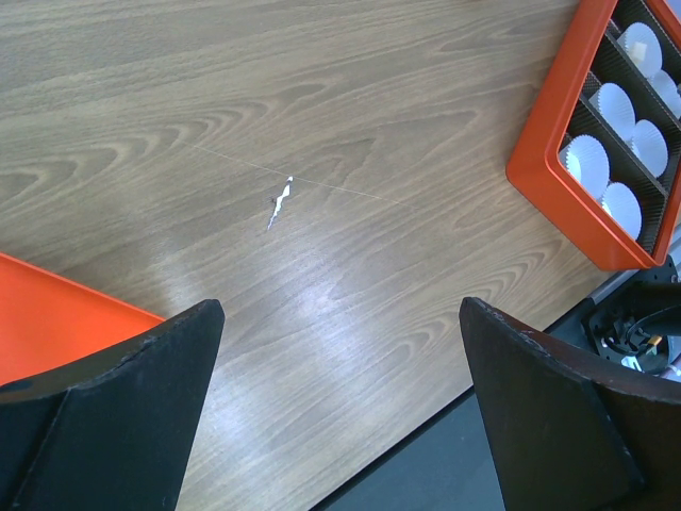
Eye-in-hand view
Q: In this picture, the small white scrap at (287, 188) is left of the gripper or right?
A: left
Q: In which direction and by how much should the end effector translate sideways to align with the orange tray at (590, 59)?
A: right 263 millimeters
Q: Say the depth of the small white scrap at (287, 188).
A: 335 millimeters
